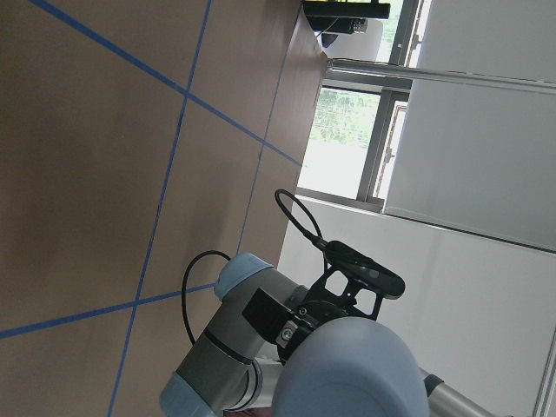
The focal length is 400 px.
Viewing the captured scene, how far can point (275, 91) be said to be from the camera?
1.099 metres

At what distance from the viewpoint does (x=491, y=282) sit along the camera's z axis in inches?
82.85

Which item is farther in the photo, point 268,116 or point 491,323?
point 491,323

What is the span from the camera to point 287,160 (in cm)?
132.2

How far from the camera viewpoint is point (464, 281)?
7.060ft

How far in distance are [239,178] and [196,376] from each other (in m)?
0.597

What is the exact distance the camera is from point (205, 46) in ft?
2.466

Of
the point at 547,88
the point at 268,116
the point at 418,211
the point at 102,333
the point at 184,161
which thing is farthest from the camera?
the point at 418,211

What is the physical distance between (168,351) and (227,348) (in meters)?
0.446

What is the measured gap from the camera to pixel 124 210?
2.151ft

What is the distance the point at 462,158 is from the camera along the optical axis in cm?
227.5

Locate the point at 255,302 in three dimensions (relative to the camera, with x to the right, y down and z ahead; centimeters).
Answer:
(-2.4, 10.1, 44.1)

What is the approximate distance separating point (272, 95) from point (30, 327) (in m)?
0.788

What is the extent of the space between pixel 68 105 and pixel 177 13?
0.857 feet

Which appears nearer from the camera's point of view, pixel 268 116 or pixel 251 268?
pixel 251 268

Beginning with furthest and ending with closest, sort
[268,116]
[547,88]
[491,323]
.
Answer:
[491,323]
[547,88]
[268,116]

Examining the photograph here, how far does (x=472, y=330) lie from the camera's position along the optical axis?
6.963ft

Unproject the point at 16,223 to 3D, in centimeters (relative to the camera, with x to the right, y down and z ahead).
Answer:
(-31.6, 1.6, 48.4)

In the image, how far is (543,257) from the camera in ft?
6.654

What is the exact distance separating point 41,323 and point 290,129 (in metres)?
0.907

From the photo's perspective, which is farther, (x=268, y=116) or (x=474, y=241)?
(x=474, y=241)

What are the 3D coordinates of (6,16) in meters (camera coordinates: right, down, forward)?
(-0.281, -0.200, 0.414)

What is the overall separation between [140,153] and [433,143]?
203.9cm
